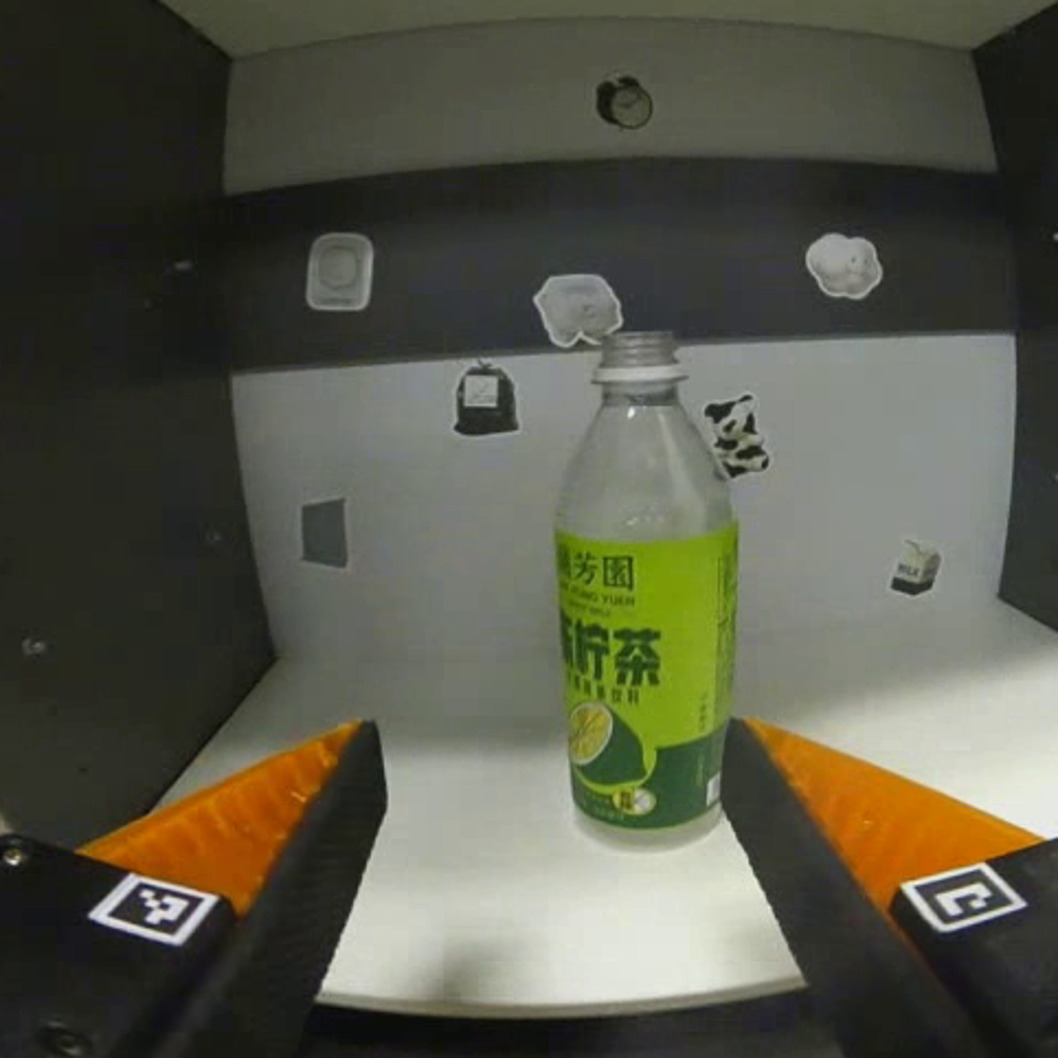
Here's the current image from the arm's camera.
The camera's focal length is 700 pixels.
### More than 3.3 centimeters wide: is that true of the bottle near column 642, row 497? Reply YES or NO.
YES.

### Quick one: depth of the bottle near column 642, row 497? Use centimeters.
20.8 centimeters.

